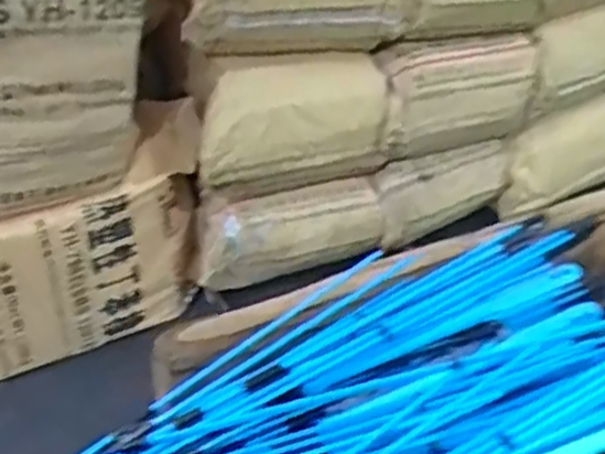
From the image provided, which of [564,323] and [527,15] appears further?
[527,15]

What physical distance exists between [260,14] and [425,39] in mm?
404

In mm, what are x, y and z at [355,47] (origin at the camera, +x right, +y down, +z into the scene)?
(103, -350, 1468)

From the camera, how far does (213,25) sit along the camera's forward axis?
129.2 cm

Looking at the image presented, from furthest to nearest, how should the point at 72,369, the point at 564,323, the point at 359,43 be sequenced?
1. the point at 72,369
2. the point at 359,43
3. the point at 564,323

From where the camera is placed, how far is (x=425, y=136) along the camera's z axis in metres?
1.705

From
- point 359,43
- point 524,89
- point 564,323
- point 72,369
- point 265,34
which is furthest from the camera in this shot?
point 524,89

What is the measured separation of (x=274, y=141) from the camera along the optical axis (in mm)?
1496

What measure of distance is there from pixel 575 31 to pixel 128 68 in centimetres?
106.4

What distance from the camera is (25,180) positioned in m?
1.324

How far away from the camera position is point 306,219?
5.571 feet

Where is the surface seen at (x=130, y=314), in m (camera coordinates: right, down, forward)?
(-0.365, 0.186, 1.602)

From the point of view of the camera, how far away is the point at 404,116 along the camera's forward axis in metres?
1.587

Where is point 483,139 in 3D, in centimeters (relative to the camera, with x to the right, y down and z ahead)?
(44.1, -21.4, 183.1)

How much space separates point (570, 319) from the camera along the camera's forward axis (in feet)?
1.225

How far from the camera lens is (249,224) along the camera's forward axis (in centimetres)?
162.3

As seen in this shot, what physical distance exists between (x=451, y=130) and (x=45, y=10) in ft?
3.199

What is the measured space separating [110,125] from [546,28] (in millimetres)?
1004

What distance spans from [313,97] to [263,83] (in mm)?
120

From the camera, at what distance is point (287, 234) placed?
5.557ft

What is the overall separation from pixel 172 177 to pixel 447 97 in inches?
24.82

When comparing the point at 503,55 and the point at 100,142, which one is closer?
the point at 100,142
